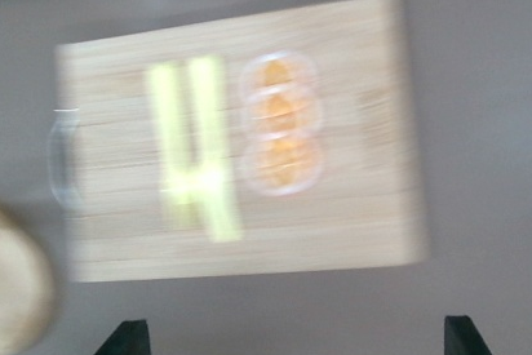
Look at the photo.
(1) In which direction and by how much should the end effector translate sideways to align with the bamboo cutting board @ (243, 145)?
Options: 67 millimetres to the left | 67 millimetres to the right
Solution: 67 millimetres to the left
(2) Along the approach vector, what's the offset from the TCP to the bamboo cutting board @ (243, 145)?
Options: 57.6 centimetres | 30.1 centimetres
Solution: 30.1 centimetres
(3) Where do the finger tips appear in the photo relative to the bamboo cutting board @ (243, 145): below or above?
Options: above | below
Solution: below
